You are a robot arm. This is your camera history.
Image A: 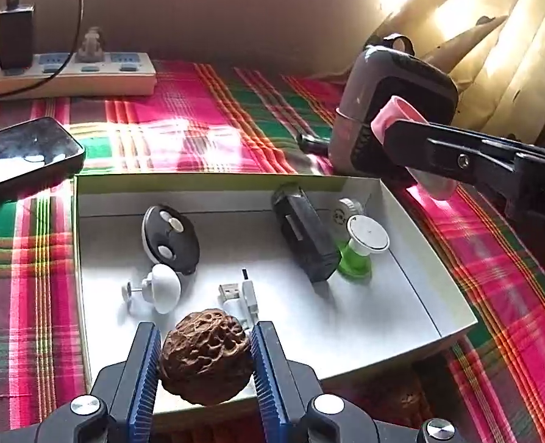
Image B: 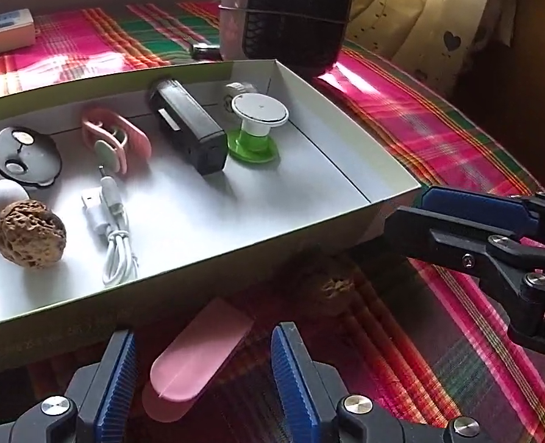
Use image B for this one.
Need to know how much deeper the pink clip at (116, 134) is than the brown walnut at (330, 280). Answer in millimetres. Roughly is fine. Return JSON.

{"answer_mm": 45}

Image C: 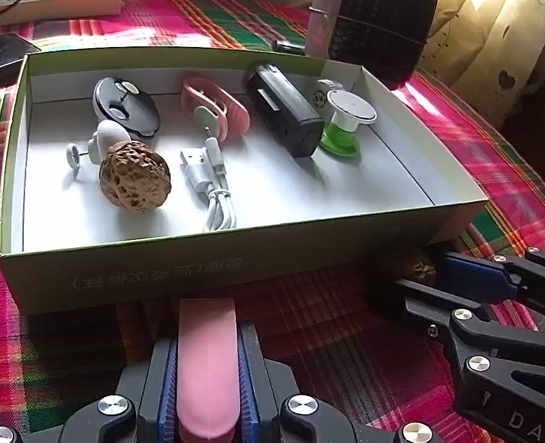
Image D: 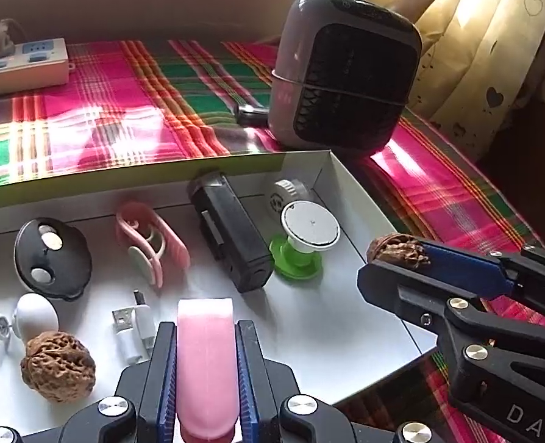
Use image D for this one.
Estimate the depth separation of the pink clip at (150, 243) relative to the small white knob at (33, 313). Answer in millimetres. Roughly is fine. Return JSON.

{"answer_mm": 58}

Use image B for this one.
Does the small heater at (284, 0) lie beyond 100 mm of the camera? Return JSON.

{"answer": true}

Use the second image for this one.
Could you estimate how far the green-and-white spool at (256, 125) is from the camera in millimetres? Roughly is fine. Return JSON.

{"answer_mm": 209}

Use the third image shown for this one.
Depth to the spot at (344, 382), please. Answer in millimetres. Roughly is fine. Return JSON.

{"answer_mm": 135}

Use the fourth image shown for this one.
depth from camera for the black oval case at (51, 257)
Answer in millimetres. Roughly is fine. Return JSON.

{"answer_mm": 154}

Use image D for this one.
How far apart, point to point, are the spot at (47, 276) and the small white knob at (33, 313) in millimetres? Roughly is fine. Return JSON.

{"answer_mm": 26}

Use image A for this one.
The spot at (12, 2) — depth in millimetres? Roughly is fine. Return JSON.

{"answer_mm": 267}

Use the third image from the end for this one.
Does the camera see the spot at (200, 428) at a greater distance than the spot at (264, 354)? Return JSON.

{"answer": false}

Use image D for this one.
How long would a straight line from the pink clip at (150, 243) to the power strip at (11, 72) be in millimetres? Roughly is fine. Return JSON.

{"answer_mm": 238}

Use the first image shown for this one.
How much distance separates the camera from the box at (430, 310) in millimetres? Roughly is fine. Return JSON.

{"answer_mm": 264}

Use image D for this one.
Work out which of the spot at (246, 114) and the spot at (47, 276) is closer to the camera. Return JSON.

{"answer": "spot at (47, 276)"}

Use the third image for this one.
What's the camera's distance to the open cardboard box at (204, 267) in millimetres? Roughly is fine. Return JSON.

{"answer_mm": 126}

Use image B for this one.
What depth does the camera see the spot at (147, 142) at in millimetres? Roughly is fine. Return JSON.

{"answer_mm": 194}

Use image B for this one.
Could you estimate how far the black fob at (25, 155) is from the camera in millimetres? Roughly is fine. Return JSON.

{"answer_mm": 159}

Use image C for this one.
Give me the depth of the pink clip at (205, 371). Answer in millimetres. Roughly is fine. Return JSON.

{"answer_mm": 97}

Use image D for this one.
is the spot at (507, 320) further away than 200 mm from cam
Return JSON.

{"answer": false}

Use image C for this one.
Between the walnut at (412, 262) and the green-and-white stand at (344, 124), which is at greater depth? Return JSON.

{"answer": "green-and-white stand"}

